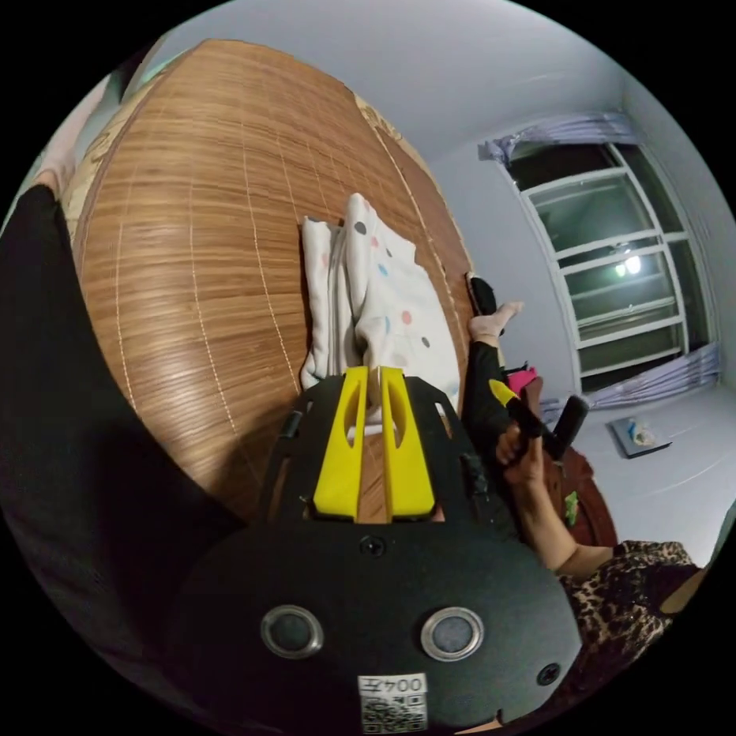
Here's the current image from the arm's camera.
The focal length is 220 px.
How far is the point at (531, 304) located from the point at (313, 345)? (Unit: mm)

Somewhere around 2800 mm.

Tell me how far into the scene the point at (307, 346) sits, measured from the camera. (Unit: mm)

The point at (307, 346) sits about 299 mm away.

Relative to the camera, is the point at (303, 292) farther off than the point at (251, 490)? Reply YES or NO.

YES

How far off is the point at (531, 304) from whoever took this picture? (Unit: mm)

2129 mm or so.

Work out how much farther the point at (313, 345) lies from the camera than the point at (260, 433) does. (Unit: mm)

The gap is 62 mm.

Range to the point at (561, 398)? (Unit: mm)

It's 2128 mm away.

